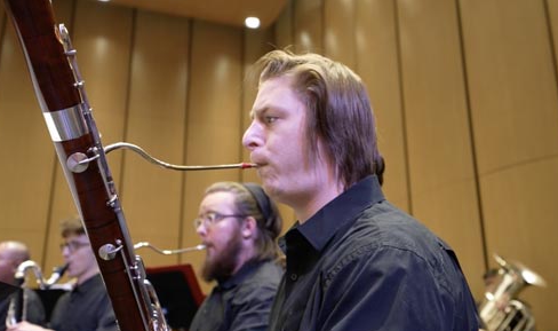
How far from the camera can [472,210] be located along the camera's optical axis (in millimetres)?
3815

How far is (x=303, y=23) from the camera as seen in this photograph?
6533mm

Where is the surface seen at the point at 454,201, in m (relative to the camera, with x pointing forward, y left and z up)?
(3.96, -1.36, -0.27)

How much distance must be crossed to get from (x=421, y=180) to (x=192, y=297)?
7.61 ft

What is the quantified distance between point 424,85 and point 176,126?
350 centimetres

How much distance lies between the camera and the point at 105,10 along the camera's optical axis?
6.76 meters

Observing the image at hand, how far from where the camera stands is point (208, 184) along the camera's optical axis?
260 inches

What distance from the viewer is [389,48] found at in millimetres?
4835

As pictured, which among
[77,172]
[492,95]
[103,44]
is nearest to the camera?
[77,172]

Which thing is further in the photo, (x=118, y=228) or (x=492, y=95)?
(x=492, y=95)

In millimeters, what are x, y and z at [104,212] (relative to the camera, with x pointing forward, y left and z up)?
(961, 327, -88)

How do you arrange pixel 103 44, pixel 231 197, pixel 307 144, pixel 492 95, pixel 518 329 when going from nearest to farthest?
pixel 307 144 < pixel 231 197 < pixel 518 329 < pixel 492 95 < pixel 103 44

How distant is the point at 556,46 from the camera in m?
3.31

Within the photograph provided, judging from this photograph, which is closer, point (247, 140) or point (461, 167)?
point (247, 140)

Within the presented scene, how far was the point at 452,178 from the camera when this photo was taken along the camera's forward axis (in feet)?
13.1

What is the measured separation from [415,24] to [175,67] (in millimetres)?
3564

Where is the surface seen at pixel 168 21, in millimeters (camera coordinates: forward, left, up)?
(7055, 1523, 1989)

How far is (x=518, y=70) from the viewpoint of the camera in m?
3.55

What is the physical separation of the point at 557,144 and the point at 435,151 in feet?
3.50

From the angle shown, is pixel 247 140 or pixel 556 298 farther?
pixel 556 298

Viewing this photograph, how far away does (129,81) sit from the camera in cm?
666

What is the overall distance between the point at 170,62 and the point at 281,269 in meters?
5.30

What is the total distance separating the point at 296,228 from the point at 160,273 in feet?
6.02
